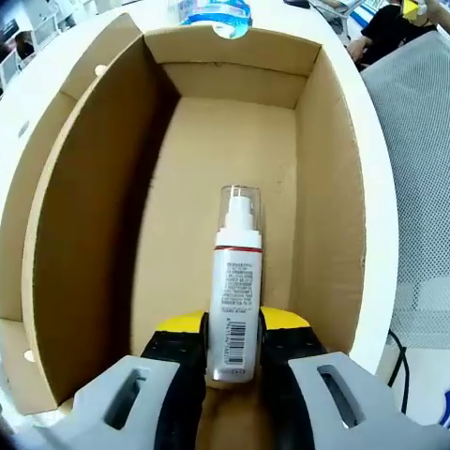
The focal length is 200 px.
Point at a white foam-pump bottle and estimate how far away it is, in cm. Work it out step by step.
Location: (238, 244)
Edges: (213, 282), (259, 285)
Apparent size = √((259 - 213)² + (285 - 282)²) = 46 px
Actual size ≈ 2.6 cm
Distance = focal length · actual size / apparent size = 200 · 2.6 / 46 = 11.3 cm
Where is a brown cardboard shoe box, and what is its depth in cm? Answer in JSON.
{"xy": [194, 112], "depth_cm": 17.8}
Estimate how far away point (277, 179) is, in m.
0.170
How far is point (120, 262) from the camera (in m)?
0.145
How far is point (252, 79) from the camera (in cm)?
15.2
